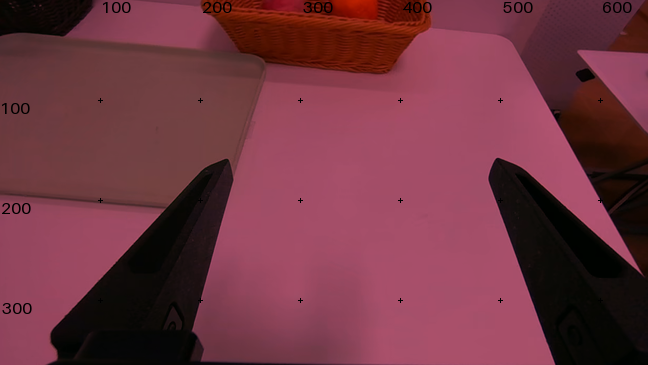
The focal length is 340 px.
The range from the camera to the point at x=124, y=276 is 7.7 cm.
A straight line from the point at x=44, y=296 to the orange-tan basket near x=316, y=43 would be 39.2 cm long.
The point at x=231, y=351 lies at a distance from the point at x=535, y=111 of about 47.8 cm.
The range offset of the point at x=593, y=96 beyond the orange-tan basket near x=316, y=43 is 142.3 cm.
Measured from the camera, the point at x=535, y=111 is 46.6 cm away.
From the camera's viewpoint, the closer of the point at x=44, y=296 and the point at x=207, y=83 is the point at x=44, y=296.
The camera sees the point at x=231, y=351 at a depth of 24.7 cm.
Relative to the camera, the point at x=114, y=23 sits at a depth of 55.2 cm.
